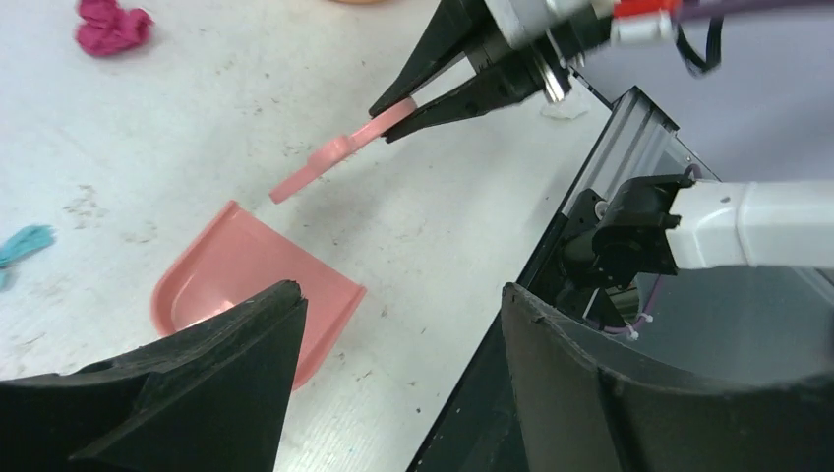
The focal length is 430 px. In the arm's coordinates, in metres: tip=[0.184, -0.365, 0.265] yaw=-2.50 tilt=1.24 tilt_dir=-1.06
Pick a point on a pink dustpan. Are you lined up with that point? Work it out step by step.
Pink dustpan: at (241, 258)
Going straight down, the gripper lands at: (308, 346)
Error right in the picture ≈ -0.066 m
Error up in the picture ≈ 0.073 m
Picture right, in the arm's axes = (cos(yaw), sin(yaw)) = (cos(-2.50), sin(-2.50)) = (-0.801, -0.598)
Picture up, in the arm's axes = (-sin(yaw), cos(yaw)) = (0.598, -0.801)
Move = error right * picture right + error up * picture up = -0.066 * (-0.801, -0.598) + 0.073 * (0.598, -0.801) = (0.097, -0.019) m
Goal = tip + move = (0.184, -0.365) + (0.097, -0.019) = (0.281, -0.384) m
Length of the move = sqrt(0.097^2 + (-0.019)^2) = 0.099 m
Lined up (within 0.02 m)? 0.099 >= 0.02, so no
